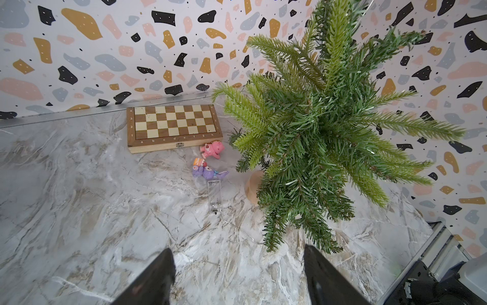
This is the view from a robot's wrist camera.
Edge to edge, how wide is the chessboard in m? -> I'd estimate 0.123 m.
